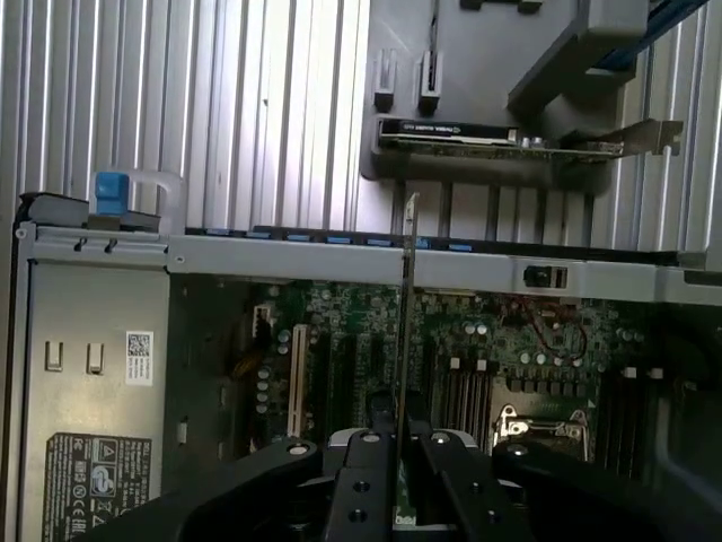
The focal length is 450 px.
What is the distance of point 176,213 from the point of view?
234 mm

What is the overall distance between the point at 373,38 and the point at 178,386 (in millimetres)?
298

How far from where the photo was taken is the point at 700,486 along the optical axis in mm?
307

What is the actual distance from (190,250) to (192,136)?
0.20 m

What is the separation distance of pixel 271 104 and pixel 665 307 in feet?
1.17

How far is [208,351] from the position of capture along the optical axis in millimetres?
266

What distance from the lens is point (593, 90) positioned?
350 millimetres

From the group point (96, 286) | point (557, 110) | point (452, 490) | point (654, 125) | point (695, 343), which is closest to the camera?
point (452, 490)

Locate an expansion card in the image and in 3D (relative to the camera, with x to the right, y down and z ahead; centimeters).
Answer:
[496, 138], at (8.9, -8.9, 28.7)

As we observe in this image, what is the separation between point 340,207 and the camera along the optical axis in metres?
0.37

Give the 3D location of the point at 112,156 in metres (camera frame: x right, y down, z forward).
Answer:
(-0.205, -0.099, 0.365)

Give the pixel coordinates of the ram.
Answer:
(406, 294)

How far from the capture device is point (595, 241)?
1.201 feet

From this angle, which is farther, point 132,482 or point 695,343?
point 695,343

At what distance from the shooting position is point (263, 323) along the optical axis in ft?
1.02

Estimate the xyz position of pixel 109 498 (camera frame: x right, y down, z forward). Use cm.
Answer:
(-11.9, 10.6, 20.9)

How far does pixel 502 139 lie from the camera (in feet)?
0.94

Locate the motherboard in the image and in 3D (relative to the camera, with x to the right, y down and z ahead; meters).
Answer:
[496,361], at (0.108, 0.068, 0.351)

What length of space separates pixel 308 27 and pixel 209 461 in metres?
0.34
